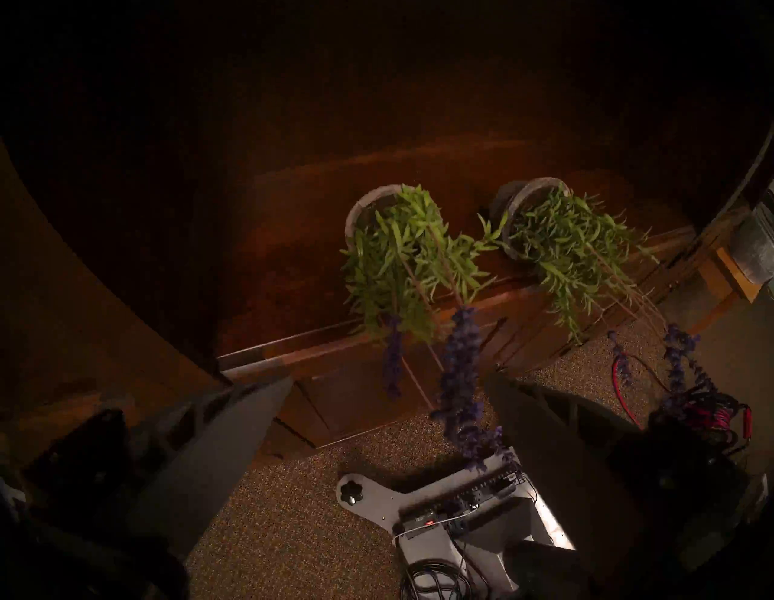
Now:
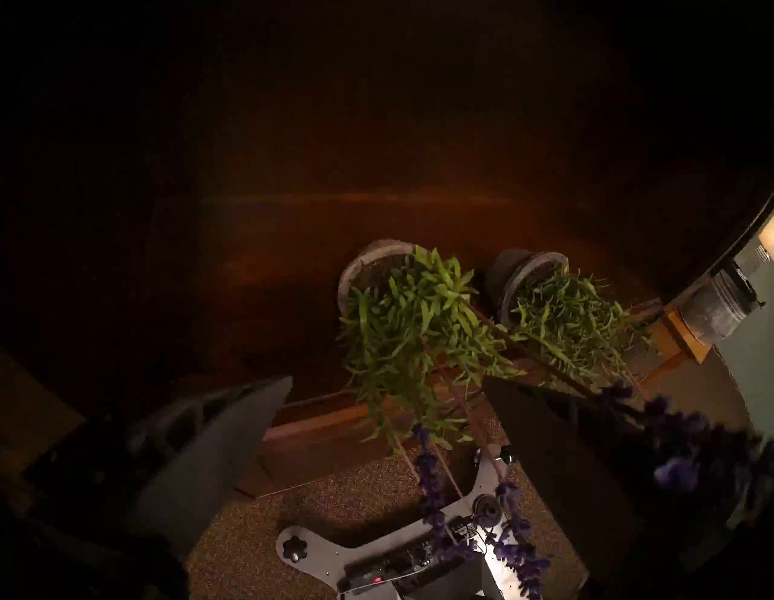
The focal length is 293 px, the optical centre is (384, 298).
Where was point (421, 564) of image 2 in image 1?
[471, 508]
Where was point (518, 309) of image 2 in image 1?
[516, 235]
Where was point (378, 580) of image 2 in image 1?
[430, 523]
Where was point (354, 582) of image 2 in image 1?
[407, 525]
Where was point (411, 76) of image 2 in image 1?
[395, 38]
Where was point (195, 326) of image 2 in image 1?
[237, 279]
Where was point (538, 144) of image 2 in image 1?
[541, 80]
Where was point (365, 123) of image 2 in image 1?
[361, 88]
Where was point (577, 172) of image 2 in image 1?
[592, 104]
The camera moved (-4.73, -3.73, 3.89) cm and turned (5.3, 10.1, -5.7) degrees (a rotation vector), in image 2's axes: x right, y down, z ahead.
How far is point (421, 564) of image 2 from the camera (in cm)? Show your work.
In image 1: (471, 508)
Lens distortion: too large to triangulate
Estimated depth ≈ 64.2 cm
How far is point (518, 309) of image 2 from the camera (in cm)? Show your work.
In image 1: (516, 235)
Lens distortion: small
Without the rotation = (516, 235) rotated by (-5.3, -10.1, 5.7) degrees = (460, 276)
Shift in x = 460 − 518 = -58 px
Pixels from centre = 460 − 384 = 76 px
Depth = (focal length × move right − pixels from centre × move ahead) / shift = (293 × (-4.73) − 76 × 3.89) / (-58) = (-1385.89 − 295.64) / (-58) = -1681.53 / (-58) = 29.0 cm
